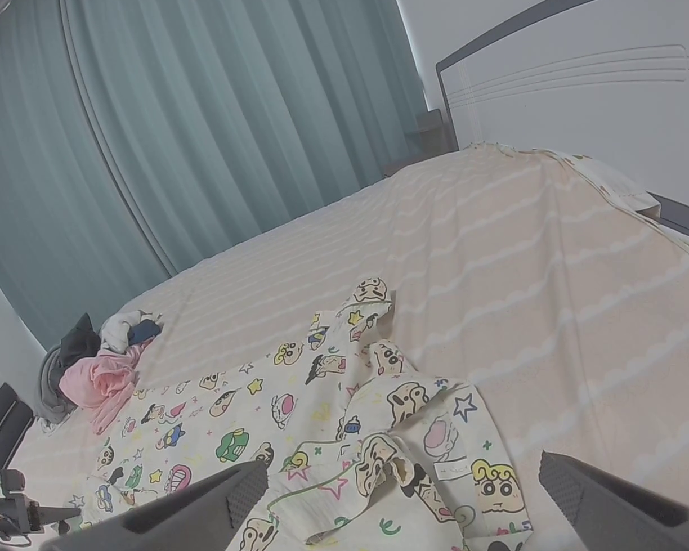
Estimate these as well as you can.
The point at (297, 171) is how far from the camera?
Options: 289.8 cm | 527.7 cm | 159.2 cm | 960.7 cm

159.2 cm

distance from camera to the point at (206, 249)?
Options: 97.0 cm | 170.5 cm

170.5 cm

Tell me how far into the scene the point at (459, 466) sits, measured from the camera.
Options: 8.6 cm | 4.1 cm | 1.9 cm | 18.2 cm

18.2 cm

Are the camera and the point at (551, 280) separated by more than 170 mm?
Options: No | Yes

Yes

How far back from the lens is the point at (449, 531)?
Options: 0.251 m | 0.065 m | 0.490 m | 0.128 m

0.128 m

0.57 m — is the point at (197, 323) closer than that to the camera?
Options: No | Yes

No

